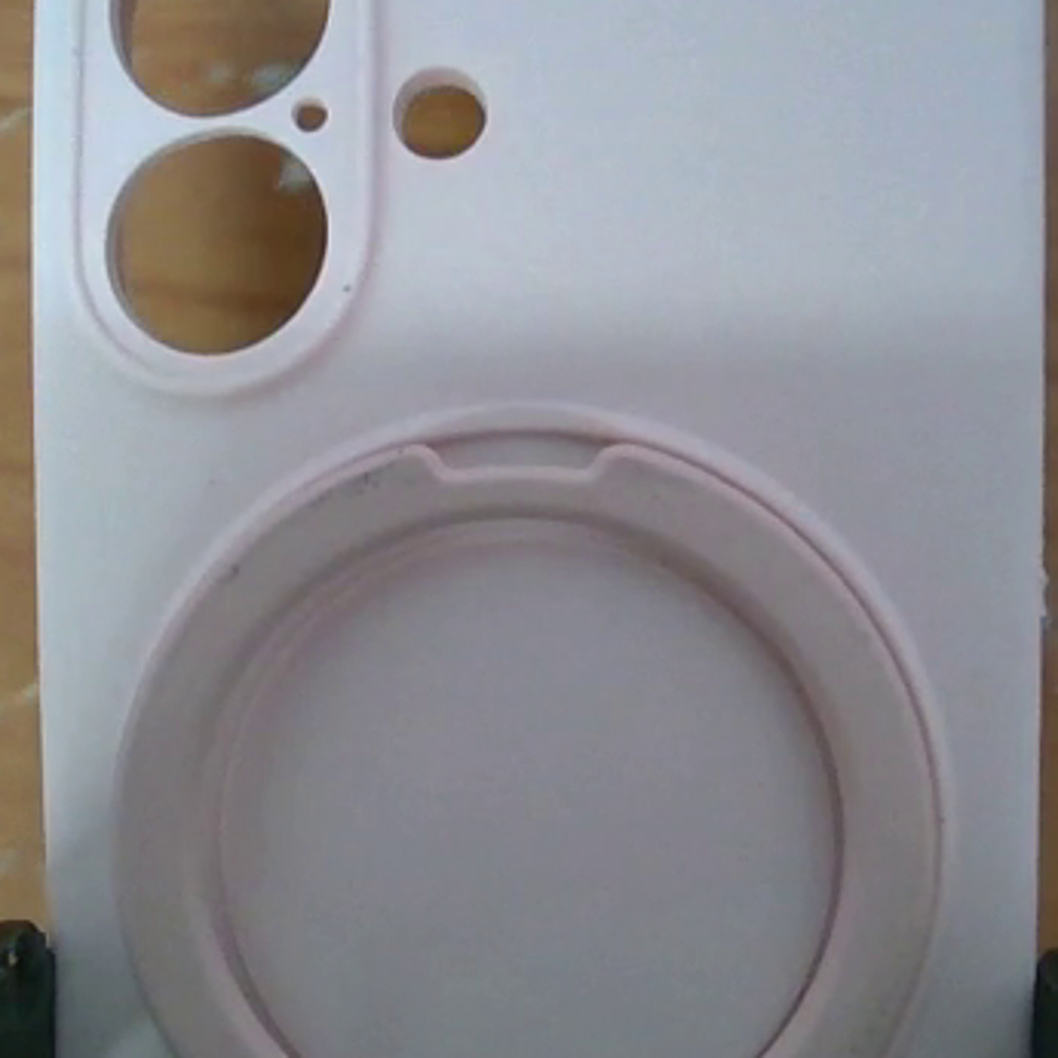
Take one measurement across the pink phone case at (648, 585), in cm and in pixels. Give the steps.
Physical size ≈ 7.3 cm
Opposite edges: (38, 585), (1041, 585)
Size in the image = 1041 - 38 = 1003 px
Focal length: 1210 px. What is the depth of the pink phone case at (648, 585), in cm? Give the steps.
Distance = focal length * physical size / size in the image = 1210 * 7.3 / 1003 = 8.8 cm
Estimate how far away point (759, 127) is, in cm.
8.4
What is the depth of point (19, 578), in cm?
11.6
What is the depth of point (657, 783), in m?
0.084
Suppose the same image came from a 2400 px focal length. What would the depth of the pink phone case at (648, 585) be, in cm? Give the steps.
Distance = focal length * physical size / size in the image = 2400 * 7.3 / 1003 = 17.5 cm
